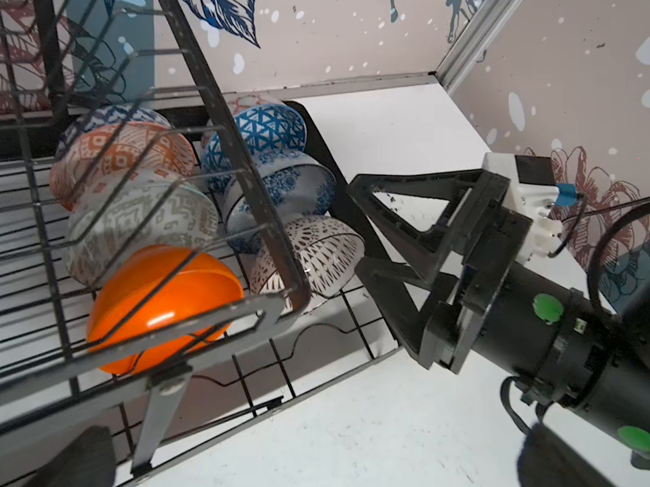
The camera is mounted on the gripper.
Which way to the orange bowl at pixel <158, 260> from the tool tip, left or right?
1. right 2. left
2
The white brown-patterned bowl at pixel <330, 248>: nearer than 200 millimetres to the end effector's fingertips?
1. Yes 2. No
2
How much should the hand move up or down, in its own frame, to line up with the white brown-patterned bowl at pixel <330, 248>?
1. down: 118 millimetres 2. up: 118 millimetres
1
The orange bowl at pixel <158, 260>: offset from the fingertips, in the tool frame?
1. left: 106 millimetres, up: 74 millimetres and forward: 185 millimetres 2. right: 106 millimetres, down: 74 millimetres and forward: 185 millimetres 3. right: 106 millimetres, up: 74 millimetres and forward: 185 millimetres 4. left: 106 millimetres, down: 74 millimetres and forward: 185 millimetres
4
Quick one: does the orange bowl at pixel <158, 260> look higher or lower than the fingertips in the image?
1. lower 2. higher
2
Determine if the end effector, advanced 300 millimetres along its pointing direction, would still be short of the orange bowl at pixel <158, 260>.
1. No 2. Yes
1
